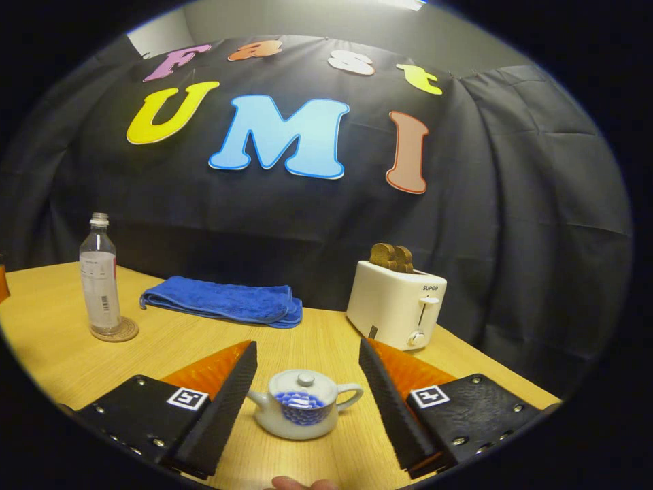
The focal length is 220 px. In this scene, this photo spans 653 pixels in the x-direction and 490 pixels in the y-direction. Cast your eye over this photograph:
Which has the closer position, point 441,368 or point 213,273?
point 441,368

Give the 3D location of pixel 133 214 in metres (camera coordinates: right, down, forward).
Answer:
(-0.554, -0.109, 0.439)

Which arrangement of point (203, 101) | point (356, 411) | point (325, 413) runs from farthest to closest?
point (203, 101) > point (356, 411) > point (325, 413)

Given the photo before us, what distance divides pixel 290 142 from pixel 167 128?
37.7 cm

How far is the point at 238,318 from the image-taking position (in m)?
0.373

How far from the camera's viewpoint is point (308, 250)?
0.530 metres

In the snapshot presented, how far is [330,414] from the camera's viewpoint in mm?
130

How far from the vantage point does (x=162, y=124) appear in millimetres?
406

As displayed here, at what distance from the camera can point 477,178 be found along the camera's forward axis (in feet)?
1.896

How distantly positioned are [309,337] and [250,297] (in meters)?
0.174

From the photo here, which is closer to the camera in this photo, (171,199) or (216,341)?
(216,341)

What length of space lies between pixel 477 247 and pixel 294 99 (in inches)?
29.22

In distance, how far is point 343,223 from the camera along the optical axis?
540 mm

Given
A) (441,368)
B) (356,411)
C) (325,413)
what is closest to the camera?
(325,413)

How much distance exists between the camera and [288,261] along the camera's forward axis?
1.726 ft

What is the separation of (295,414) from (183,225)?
538mm

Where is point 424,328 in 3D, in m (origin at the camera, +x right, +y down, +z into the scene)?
(0.177, 0.164, 0.332)

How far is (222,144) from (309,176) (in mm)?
256

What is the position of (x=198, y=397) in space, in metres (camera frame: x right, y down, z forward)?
(-0.051, 0.072, 0.056)

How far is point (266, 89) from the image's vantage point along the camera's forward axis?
0.487 metres

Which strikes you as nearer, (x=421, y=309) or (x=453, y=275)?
(x=421, y=309)

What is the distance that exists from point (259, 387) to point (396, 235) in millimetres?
511

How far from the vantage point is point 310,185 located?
1.697 feet
